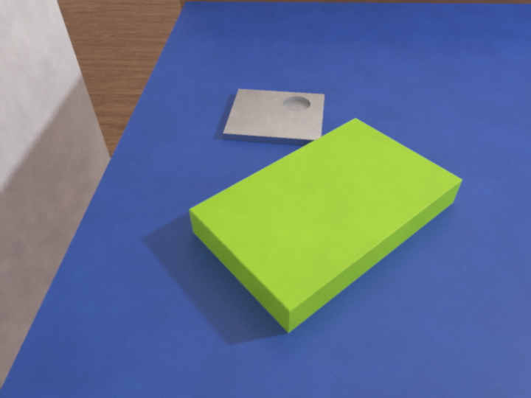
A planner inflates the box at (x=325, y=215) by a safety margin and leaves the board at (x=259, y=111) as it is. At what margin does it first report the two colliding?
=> About 1.7 cm.
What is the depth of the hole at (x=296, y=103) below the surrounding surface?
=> About 0.6 cm.
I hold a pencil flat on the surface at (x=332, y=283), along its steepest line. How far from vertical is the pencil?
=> About 1 degree.
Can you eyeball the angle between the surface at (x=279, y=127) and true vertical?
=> About 90 degrees.
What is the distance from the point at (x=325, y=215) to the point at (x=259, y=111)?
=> About 21.5 cm.
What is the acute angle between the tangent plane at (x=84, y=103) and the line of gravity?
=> About 0 degrees.
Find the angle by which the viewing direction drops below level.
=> About 45 degrees.
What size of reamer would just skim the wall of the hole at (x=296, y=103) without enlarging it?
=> About 3.5 cm.
